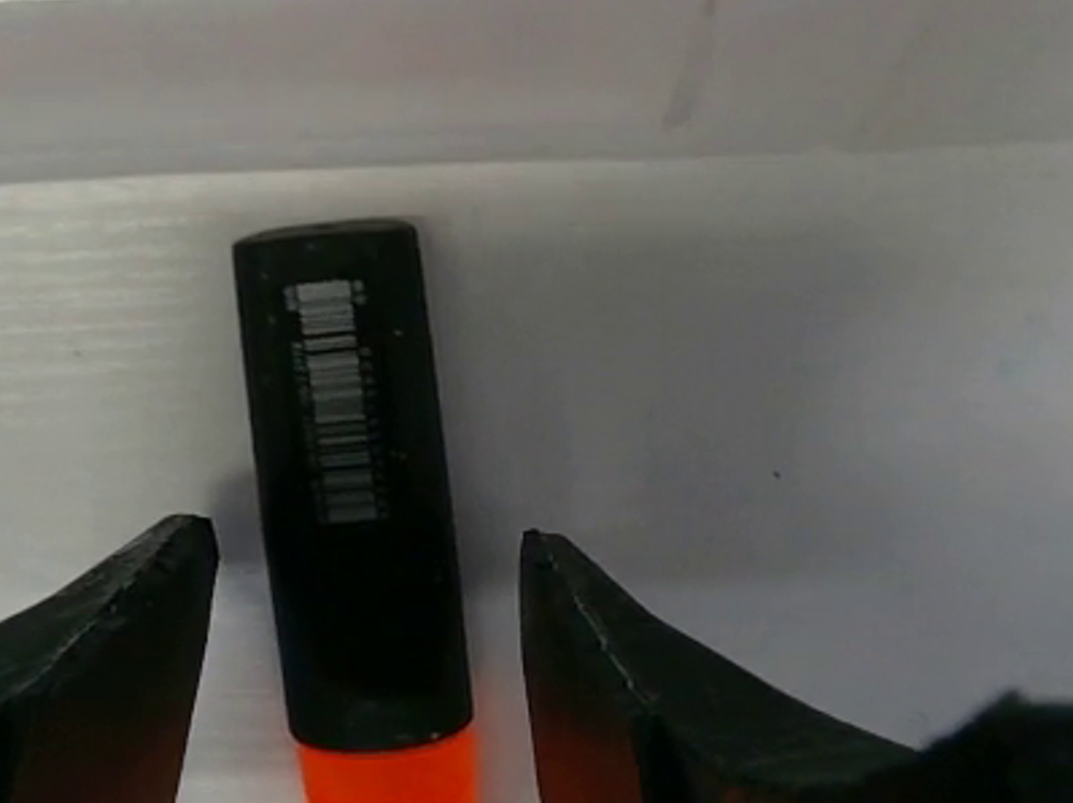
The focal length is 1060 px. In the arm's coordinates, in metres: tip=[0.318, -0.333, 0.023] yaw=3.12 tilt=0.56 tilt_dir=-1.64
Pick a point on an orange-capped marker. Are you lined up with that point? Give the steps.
Orange-capped marker: pixel (332, 297)
Where the gripper would land: (358, 548)
Error right in the image ~ -0.003 m
Error up in the image ~ 0.037 m
Image right, in the arm's axes = (cos(yaw), sin(yaw)) = (cos(3.12), sin(3.12)) = (-1.000, 0.022)
Image up, in the arm's axes = (-sin(yaw), cos(yaw)) = (-0.022, -1.000)
Move = error right * image right + error up * image up = -0.003 * (-1.000, 0.022) + 0.037 * (-0.022, -1.000) = (0.002, -0.037) m
Target = tip + move = (0.318, -0.333) + (0.002, -0.037) = (0.320, -0.370) m
Distance to move = sqrt(0.002**2 + (-0.037)**2) = 0.037 m
Lined up (within 0.02 m)? 0.037 >= 0.02, so no
